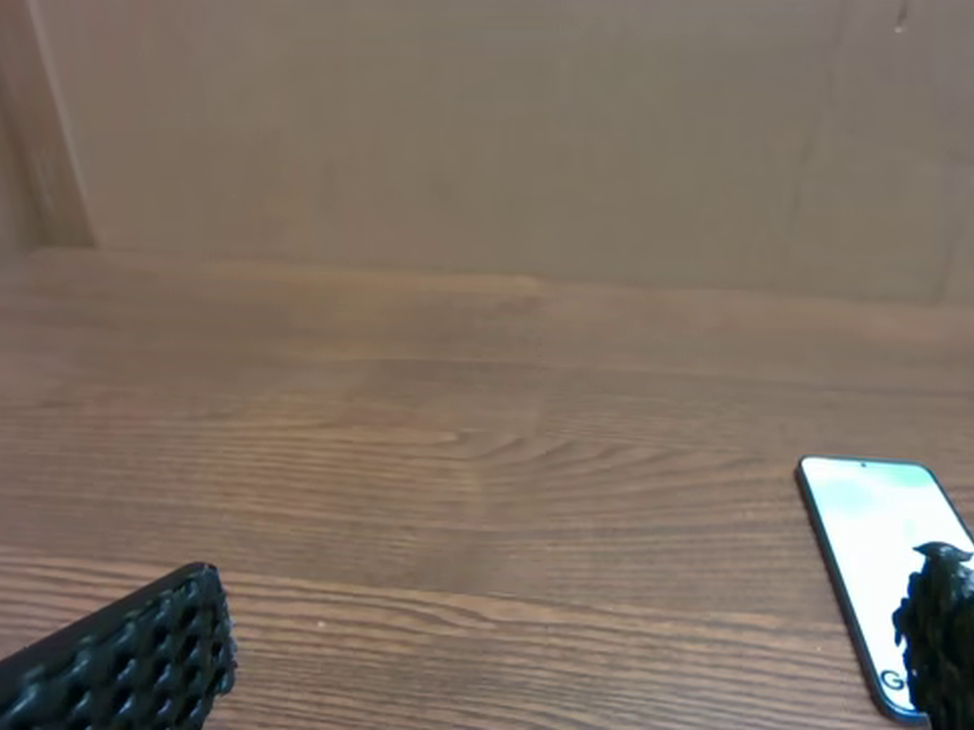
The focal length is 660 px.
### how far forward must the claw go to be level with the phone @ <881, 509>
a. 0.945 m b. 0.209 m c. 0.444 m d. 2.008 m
b.

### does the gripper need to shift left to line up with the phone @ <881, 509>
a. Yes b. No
b.

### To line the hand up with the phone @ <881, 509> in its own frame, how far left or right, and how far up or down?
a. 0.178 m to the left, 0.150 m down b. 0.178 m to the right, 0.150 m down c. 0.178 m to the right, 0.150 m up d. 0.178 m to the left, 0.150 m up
b.

